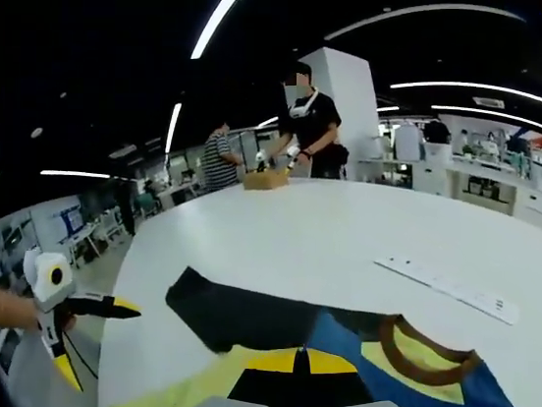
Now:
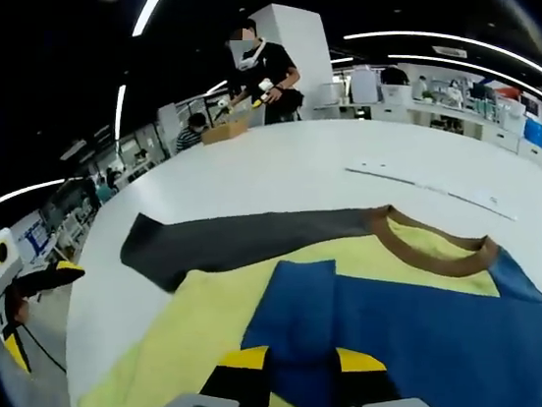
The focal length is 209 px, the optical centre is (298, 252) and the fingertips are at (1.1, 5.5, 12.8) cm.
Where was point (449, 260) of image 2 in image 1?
[431, 371]
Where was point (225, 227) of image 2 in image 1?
[262, 303]
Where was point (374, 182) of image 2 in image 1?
[396, 281]
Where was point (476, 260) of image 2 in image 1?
[459, 371]
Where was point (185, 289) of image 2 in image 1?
[229, 357]
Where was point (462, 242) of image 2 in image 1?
[451, 354]
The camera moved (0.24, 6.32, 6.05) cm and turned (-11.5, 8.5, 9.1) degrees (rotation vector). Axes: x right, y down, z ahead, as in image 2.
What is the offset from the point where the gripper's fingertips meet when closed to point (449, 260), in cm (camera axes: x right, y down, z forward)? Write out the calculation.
Same point in image 1: (431, 371)
Lens distortion: too large to triangulate
Depth by eye ≈ 14.6 cm
Right of the camera ≈ 13.1 cm
Down from the camera ≈ 0.6 cm
Offset = (right, down, depth) - fingertips = (13.1, 0.6, 14.6) - (1.1, 5.5, 12.8) = (12.0, -4.9, 1.8) cm
If I closed now, would that point be between the fingertips? no
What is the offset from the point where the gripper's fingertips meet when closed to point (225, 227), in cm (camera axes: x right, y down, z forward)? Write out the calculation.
Same point in image 1: (262, 303)
Lens distortion: too large to triangulate
Depth by eye ≈ 26.2 cm
Right of the camera ≈ -9.6 cm
Down from the camera ≈ -3.3 cm
Offset = (right, down, depth) - fingertips = (-9.6, -3.3, 26.2) - (1.1, 5.5, 12.8) = (-10.7, -8.8, 13.4) cm
If I closed now, would that point be between the fingertips? no
